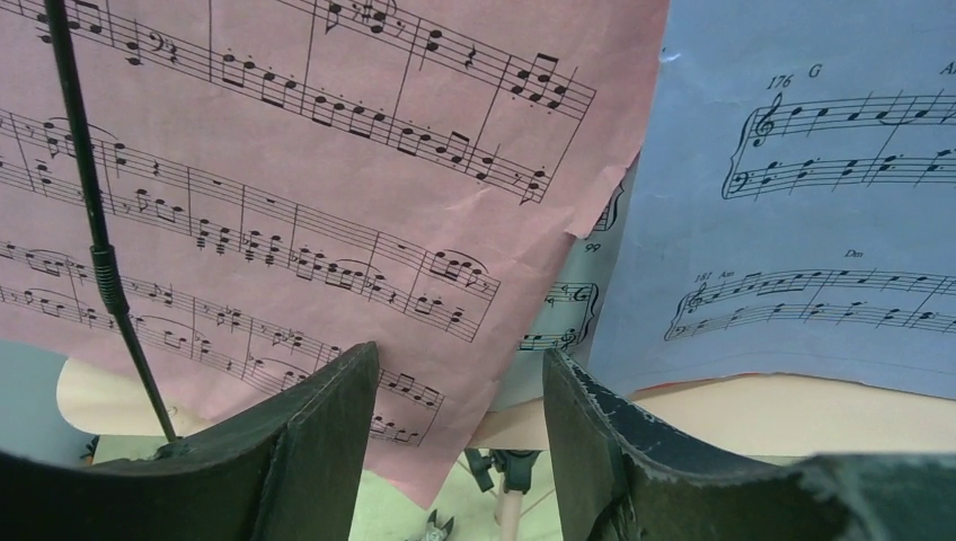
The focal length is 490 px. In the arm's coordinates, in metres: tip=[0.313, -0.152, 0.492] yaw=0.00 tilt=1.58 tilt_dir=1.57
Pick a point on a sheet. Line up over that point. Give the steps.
Sheet: pixel (366, 154)
Where the gripper would land: (460, 353)
Offset right in the picture: about -0.022 m
Offset up in the picture: about 0.017 m
Picture right, in the arm's axes = (cos(yaw), sin(yaw)) = (cos(0.00), sin(0.00)) = (1.000, 0.000)
Picture up, in the arm's axes = (-sin(yaw), cos(yaw)) = (0.000, 1.000)
Move = offset right * picture right + offset up * picture up = -0.022 * (1.000, 0.000) + 0.017 * (0.000, 1.000) = (-0.022, 0.017) m
Target = tip + move = (0.313, -0.152) + (-0.022, 0.017) = (0.291, -0.135) m
Distance to move = sqrt((-0.022)^2 + 0.017^2) = 0.028 m
Lined up before the move (within 0.02 m)? 0.028 >= 0.02, so no
